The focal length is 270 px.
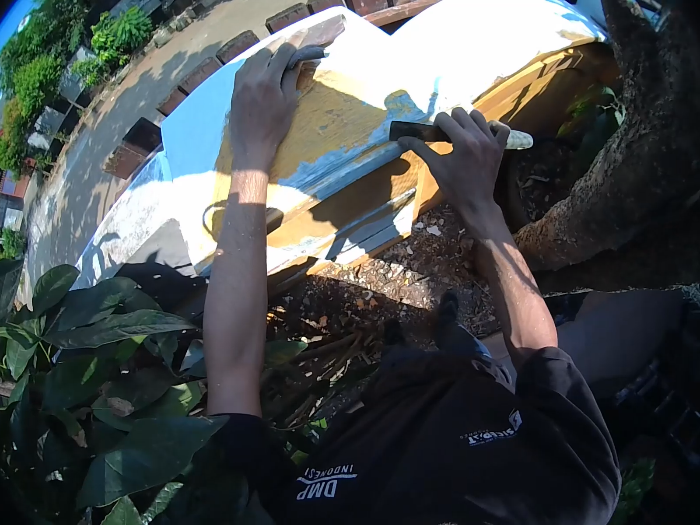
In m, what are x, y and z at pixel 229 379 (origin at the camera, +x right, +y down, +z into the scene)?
(-0.123, 0.122, 0.240)

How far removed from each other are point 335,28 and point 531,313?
0.413m

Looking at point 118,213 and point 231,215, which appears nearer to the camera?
point 231,215

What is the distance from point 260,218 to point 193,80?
508mm

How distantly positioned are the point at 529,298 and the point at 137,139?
0.932 metres

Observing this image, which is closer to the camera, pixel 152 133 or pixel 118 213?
pixel 118 213

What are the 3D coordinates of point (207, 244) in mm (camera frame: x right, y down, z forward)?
(-208, -26, 355)

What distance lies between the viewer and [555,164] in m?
0.950

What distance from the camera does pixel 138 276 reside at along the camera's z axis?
511 mm

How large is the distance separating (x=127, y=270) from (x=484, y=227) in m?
0.673

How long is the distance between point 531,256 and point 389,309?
3.557ft

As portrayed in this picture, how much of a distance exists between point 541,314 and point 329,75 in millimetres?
415

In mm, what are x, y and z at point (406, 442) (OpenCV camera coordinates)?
(63, 197, 242)

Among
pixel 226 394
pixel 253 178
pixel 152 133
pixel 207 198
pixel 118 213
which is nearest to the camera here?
pixel 226 394

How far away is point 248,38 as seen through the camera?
0.433 metres

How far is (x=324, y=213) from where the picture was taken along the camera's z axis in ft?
1.872

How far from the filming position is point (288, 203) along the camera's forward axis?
1.162 ft

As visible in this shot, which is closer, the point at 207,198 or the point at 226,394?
the point at 226,394

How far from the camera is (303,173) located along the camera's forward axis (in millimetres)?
334

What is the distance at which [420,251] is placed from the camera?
1425 millimetres

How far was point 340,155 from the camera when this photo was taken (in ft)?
1.069

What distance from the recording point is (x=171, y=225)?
0.410 meters

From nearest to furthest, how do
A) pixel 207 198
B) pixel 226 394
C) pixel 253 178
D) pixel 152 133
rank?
pixel 226 394 < pixel 253 178 < pixel 207 198 < pixel 152 133
